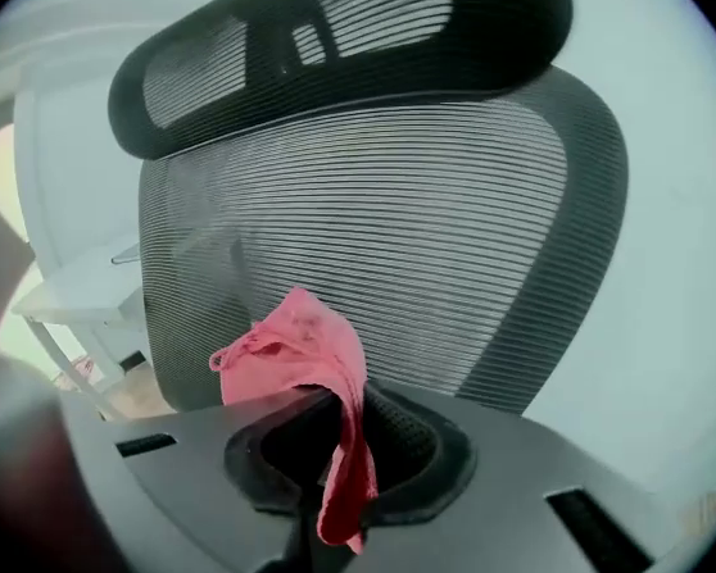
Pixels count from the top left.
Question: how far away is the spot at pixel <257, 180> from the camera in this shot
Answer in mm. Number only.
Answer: 129

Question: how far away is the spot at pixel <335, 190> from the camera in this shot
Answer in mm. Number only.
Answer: 116

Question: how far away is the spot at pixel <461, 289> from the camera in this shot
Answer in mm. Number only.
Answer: 113

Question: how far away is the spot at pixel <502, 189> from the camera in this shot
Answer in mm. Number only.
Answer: 89

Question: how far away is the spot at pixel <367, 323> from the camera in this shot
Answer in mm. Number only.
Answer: 136

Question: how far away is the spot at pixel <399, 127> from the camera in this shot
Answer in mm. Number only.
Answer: 93

